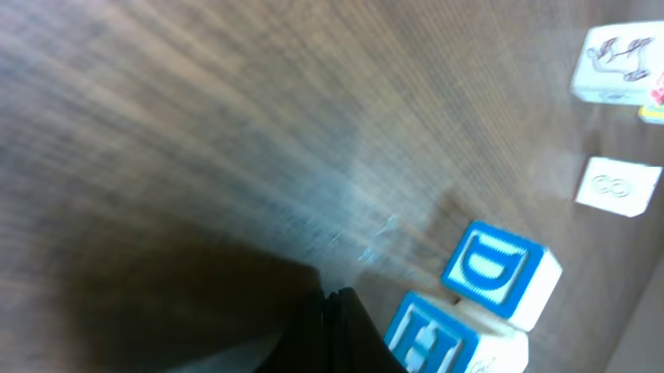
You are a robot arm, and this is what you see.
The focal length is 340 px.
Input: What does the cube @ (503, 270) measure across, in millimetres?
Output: 39 millimetres
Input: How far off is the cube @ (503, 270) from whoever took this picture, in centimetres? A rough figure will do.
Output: 12 centimetres
